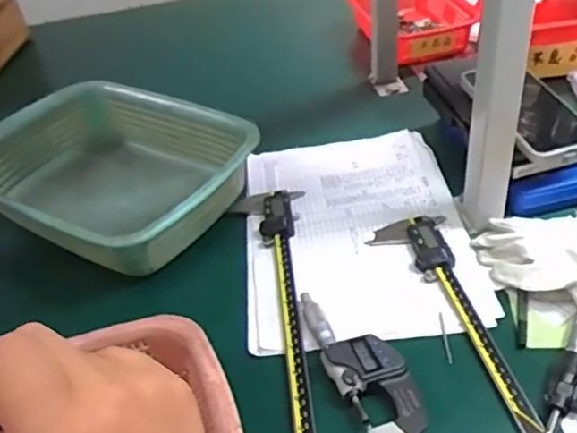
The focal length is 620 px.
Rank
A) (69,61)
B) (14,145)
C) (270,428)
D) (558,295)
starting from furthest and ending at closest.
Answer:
1. (69,61)
2. (14,145)
3. (558,295)
4. (270,428)

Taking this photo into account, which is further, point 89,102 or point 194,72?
point 194,72

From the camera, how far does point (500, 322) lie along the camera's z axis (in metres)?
0.52

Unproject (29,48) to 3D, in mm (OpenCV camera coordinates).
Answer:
(-368, -239, 884)

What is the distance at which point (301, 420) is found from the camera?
1.498 feet

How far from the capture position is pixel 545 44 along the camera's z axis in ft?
2.54

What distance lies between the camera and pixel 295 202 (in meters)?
0.65

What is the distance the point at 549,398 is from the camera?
0.44 metres

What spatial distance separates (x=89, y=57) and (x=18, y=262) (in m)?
0.46

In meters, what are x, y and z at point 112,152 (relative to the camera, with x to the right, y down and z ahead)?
(-0.207, -0.075, 0.729)

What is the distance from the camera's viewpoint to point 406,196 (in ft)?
2.14

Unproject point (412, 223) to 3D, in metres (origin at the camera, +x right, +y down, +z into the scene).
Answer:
(0.123, 0.007, 0.606)

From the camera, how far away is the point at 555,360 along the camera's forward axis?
47.4 centimetres

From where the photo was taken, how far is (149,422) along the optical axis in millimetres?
226

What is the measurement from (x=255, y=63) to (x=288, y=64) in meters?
0.09

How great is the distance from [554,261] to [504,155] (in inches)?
4.11

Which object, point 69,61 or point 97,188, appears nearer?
point 97,188

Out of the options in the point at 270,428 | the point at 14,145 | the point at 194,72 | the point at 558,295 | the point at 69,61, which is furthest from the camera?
the point at 194,72

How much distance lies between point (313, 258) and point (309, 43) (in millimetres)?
797

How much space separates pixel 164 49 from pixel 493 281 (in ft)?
2.41

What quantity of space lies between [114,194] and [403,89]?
399mm

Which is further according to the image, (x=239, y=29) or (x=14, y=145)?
(x=239, y=29)

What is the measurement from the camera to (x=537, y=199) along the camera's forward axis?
0.60 meters
